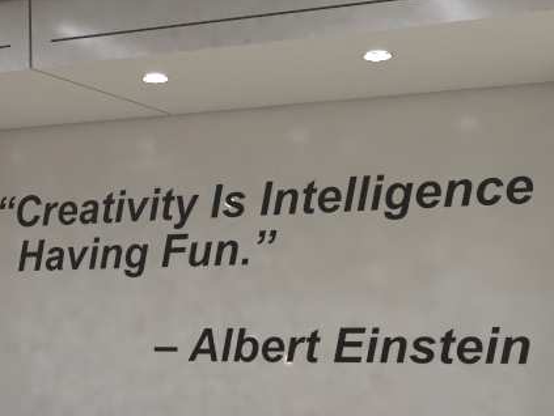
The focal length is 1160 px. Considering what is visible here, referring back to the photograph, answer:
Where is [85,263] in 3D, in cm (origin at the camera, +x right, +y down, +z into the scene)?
(-176, 51, 1061)

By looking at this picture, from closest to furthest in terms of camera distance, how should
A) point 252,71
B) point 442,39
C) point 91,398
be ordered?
point 442,39 < point 252,71 < point 91,398

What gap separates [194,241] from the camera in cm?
1024

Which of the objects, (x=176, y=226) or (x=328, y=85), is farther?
(x=176, y=226)

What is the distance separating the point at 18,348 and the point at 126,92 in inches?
119

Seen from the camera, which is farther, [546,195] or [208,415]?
[208,415]

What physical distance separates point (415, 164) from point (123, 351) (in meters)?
3.11

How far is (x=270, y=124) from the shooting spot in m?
10.1

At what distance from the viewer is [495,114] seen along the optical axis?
9417 mm

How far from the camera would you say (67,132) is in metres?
10.8

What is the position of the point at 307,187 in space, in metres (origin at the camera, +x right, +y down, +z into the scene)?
(0.25, -0.17, 9.92)

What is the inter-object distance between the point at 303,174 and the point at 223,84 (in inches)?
52.7

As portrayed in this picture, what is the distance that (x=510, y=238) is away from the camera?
9310 millimetres

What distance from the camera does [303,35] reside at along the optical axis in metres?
7.47

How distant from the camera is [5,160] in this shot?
10972 millimetres

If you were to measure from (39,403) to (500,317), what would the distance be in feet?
14.2

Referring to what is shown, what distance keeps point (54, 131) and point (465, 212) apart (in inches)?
154

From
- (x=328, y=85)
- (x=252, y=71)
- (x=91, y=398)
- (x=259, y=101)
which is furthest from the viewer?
(x=91, y=398)

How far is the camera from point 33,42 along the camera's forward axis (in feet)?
26.8

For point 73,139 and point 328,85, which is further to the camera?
point 73,139

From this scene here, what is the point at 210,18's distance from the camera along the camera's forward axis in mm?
7701

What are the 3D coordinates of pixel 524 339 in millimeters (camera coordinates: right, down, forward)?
(1938, 1038, 9218)

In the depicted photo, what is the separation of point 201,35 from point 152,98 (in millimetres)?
1880
